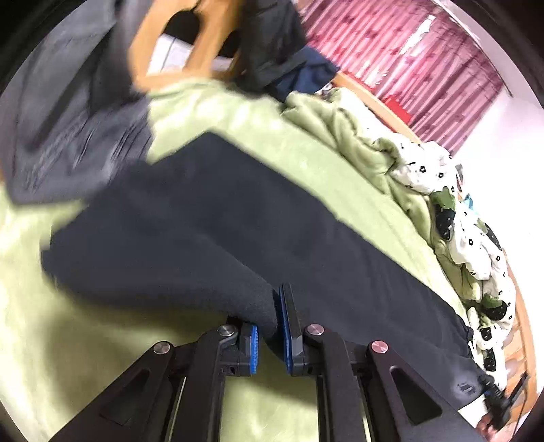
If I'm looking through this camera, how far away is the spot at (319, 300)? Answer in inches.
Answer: Its depth is about 8.7 inches.
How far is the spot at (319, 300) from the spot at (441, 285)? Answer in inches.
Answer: Best guess: 23.7 inches.
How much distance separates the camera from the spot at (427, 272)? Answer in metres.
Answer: About 0.477 metres from the camera.
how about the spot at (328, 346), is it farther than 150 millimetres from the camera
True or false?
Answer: false
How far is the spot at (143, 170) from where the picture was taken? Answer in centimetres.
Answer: About 18.8 centimetres.
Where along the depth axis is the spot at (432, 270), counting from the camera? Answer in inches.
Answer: Its depth is about 20.2 inches.
